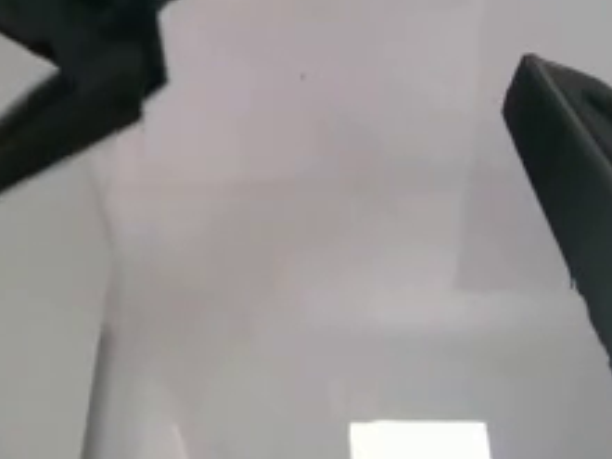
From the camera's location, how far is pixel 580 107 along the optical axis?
0.388ft

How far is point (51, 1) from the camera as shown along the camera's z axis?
26.2 cm

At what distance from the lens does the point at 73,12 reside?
258 millimetres

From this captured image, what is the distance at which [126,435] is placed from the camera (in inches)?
34.93

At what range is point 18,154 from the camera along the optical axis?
246 millimetres
